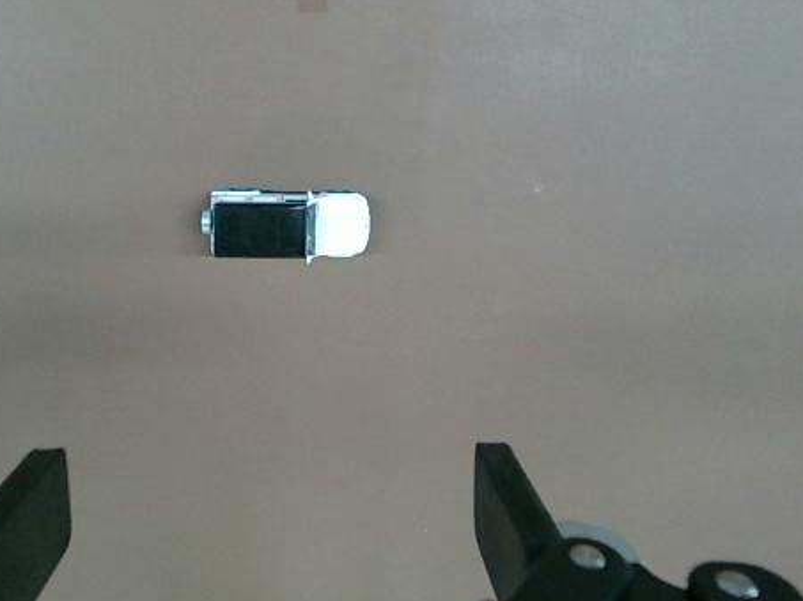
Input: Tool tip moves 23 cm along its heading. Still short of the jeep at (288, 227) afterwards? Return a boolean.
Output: True
